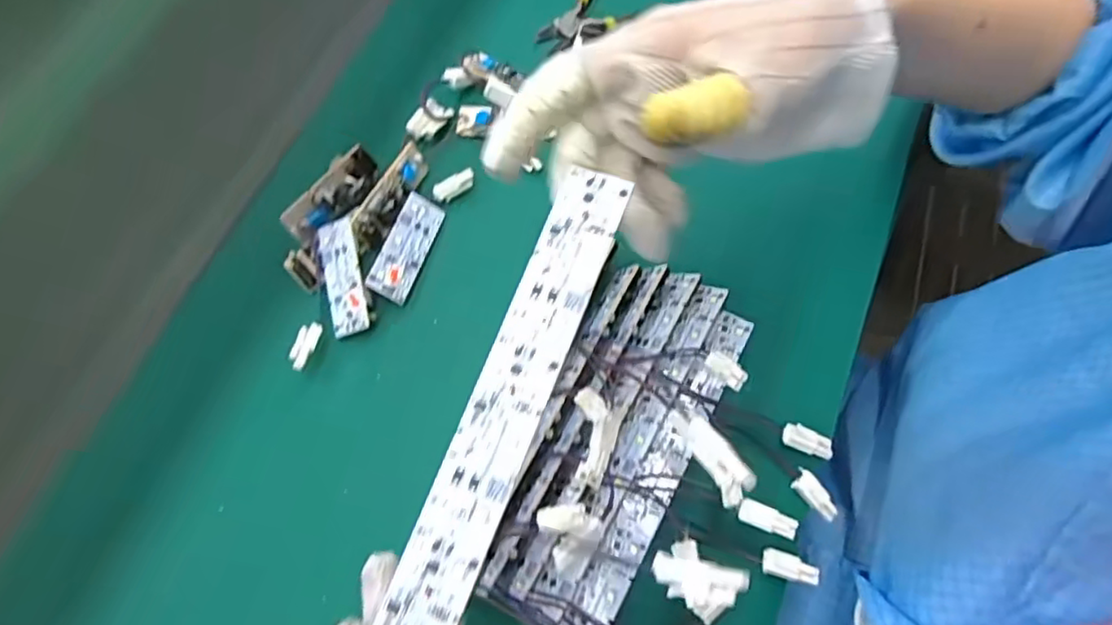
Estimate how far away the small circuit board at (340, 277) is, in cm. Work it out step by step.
Edge pixels: (332, 222), (354, 335)
Actual size ≈ 6.6 cm
Apparent size = √((354 − 332)² + (335 − 222)²) = 115 px
Focal length ≈ 630 px
Distance = focal length × actual size / apparent size = 630 × 6.6 / 115 = 36.2 cm
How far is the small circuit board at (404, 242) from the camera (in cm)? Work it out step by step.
Edge pixels: (430, 200), (382, 296)
Actual size ≈ 6.3 cm
Apparent size = √((430 − 382)² + (296 − 200)²) = 107 px
Distance = focal length × actual size / apparent size = 630 × 6.3 / 107 = 37.1 cm
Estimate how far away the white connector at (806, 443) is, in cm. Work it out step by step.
Edge pixels: (782, 431), (832, 452)
Actual size ≈ 2.8 cm
Apparent size = √((832 − 782)² + (452 − 431)²) = 54 px
Distance = focal length × actual size / apparent size = 630 × 2.8 / 54 = 32.7 cm
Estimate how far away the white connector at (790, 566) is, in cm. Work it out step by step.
Edge pixels: (761, 558), (819, 576)
Actual size ≈ 2.9 cm
Apparent size = √((819 − 761)² + (576 − 558)²) = 61 px
Distance = focal length × actual size / apparent size = 630 × 2.9 / 61 = 30.0 cm
